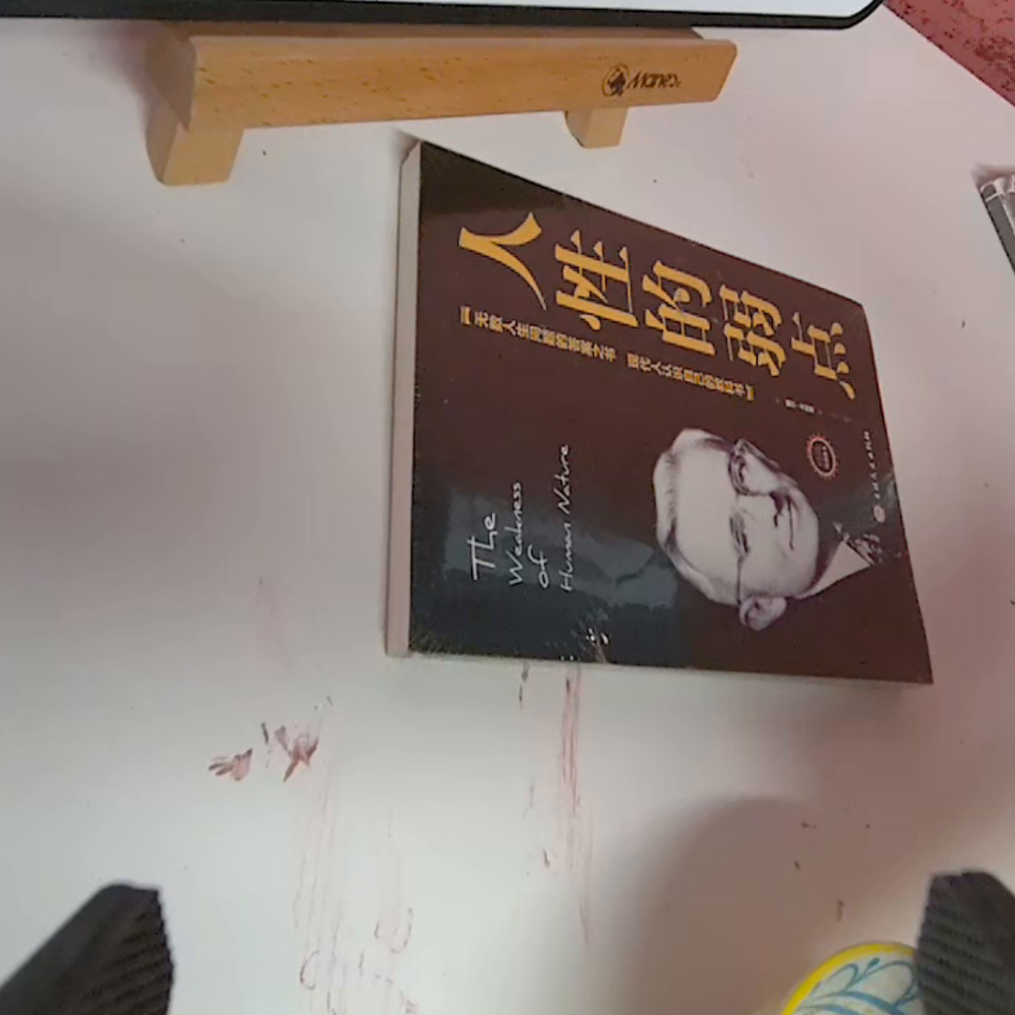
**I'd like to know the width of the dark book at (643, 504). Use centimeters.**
14.4 cm

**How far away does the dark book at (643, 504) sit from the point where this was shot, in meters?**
0.293 m

